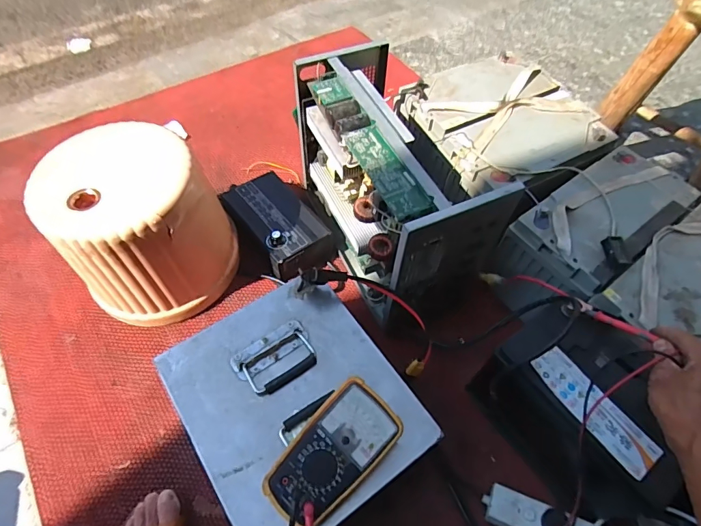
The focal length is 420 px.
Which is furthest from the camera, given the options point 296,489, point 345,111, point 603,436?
point 345,111

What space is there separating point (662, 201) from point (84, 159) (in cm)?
95.6

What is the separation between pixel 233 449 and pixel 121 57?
4.399ft

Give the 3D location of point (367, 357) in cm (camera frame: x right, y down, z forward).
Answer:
(2.4, 13.2, 58.5)

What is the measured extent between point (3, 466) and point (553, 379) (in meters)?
0.830

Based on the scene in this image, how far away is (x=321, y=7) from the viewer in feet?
5.137

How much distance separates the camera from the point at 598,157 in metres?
0.778

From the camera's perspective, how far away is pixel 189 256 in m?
0.728

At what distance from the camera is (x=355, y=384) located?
51.6 centimetres

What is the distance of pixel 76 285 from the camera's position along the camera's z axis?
0.814 meters

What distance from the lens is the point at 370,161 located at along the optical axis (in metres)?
0.609

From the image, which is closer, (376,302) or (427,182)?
(427,182)

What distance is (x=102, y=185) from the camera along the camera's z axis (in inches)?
25.62

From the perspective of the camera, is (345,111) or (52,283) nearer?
(345,111)

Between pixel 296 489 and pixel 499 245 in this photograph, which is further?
pixel 499 245

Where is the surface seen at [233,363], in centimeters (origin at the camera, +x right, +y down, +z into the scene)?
(-16.2, 13.9, 58.5)

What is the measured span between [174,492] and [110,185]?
47.1cm

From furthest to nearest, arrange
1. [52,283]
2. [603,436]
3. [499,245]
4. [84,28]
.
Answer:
[84,28] > [52,283] > [499,245] > [603,436]

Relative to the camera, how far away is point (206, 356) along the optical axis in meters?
0.588

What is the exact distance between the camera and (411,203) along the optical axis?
56.8cm

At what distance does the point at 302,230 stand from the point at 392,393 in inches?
15.13

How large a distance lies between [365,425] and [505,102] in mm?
690

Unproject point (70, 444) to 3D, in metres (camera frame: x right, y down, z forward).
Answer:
(-0.441, 0.286, 0.672)
